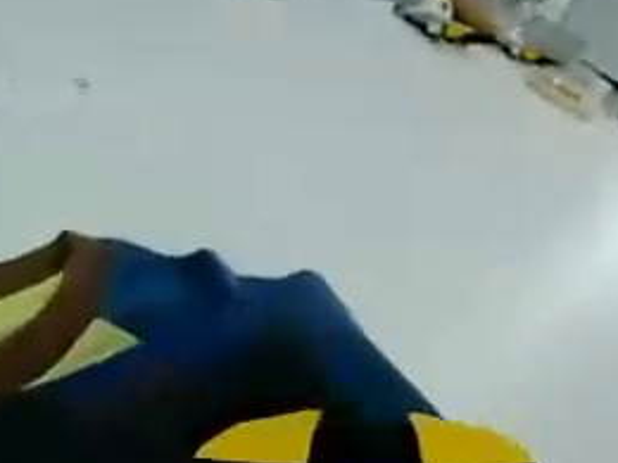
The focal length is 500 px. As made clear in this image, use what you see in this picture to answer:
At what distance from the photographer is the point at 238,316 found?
0.21 m

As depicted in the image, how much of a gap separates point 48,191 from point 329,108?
0.928 ft

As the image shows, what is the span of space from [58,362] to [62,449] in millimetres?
35

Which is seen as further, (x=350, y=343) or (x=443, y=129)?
(x=443, y=129)

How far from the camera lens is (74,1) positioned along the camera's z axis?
435 mm

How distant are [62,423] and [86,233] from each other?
10.1 cm

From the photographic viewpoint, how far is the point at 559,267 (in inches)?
15.00

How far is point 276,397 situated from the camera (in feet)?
0.62

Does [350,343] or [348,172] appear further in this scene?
[348,172]

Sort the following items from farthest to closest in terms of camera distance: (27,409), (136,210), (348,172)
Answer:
(348,172) > (136,210) > (27,409)

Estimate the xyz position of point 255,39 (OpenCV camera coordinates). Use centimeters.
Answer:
(-6.4, -21.3, 53.5)

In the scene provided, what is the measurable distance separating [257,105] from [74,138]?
0.17 meters

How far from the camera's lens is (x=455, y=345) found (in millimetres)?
261

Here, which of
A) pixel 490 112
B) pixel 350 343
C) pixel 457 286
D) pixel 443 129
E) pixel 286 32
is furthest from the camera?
pixel 490 112

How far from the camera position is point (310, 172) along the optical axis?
0.35 m

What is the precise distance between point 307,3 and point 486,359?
2.325ft

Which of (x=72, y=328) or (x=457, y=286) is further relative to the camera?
(x=457, y=286)

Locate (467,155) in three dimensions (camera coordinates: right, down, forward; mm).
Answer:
(163, -78, 500)

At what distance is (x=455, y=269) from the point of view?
320 millimetres

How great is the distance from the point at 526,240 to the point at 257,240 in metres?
0.24

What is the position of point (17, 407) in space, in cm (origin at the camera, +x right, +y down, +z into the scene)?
(-9.9, 6.0, 14.2)

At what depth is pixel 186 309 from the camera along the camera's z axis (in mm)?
205

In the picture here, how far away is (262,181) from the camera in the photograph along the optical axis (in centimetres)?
31.6
